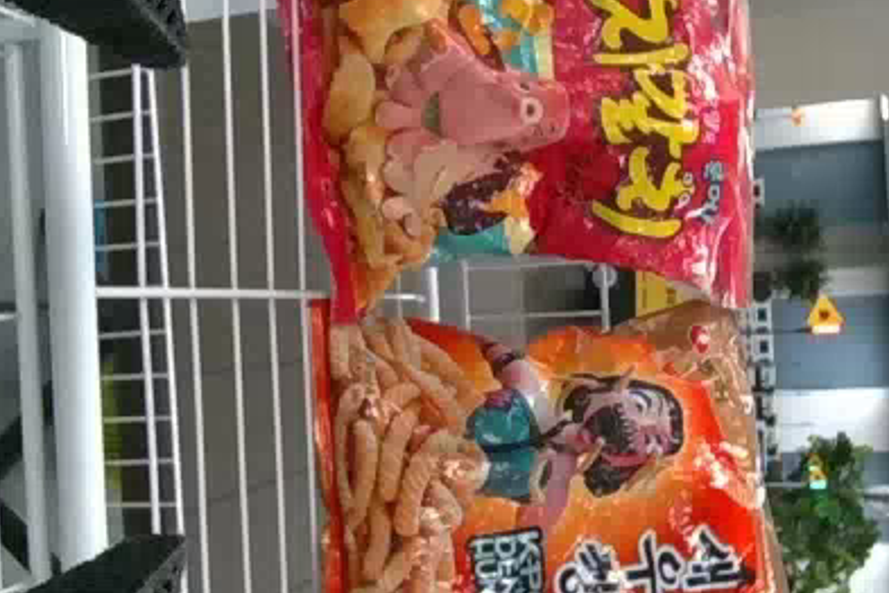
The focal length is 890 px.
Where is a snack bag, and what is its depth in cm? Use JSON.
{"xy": [550, 105], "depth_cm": 36.6}
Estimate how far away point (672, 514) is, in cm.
39.4
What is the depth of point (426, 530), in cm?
35.5
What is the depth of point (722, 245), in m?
0.42
